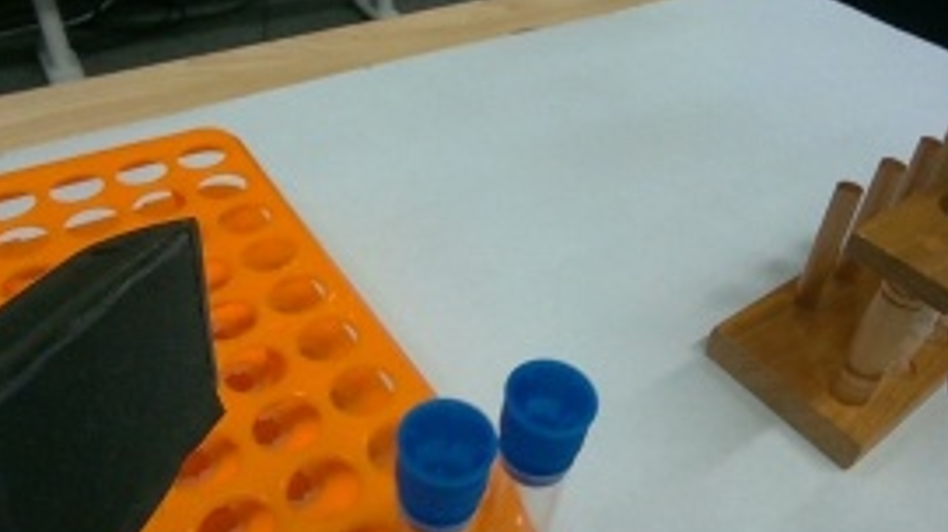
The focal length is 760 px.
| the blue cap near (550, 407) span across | 1.4cm |
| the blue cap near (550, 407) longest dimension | 2.1cm |
